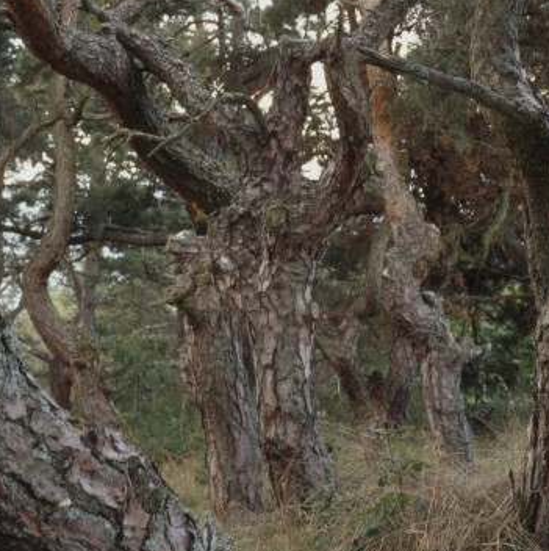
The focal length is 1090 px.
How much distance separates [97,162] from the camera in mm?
14564

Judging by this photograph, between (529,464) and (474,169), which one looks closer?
(529,464)

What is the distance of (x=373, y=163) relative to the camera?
11916 mm

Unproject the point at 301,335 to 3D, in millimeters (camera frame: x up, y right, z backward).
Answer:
(-423, 188, -7661)

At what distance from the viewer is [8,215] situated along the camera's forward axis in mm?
16424

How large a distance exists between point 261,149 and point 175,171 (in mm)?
923

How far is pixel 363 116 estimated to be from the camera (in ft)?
23.0

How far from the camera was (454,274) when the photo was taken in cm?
1384

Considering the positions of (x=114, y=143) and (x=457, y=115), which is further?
(x=457, y=115)

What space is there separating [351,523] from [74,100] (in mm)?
5510

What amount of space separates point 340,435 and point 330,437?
1.22 meters

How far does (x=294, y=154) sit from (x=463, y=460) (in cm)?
259

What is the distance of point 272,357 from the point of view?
7.63 m

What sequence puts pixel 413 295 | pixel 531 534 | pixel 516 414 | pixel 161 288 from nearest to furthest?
1. pixel 531 534
2. pixel 413 295
3. pixel 516 414
4. pixel 161 288

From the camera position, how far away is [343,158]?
291 inches

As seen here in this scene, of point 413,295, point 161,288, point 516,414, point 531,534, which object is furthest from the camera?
point 161,288

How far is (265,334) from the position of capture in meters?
7.65

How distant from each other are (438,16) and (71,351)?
5.72m

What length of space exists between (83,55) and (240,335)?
2.55 meters

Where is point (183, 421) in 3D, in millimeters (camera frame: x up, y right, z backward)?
(-1920, -1190, -14326)

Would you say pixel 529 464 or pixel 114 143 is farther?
pixel 114 143

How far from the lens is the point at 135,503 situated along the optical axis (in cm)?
289

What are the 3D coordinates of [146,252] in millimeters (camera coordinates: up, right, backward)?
(367, -2059, -17497)
